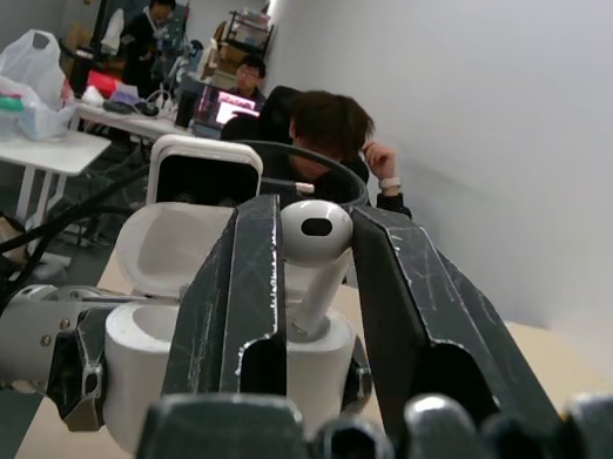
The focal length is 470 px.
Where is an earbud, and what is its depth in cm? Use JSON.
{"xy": [316, 227], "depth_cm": 9.9}
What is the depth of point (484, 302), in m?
0.065
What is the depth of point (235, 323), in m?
0.060
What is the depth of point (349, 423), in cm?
4.8
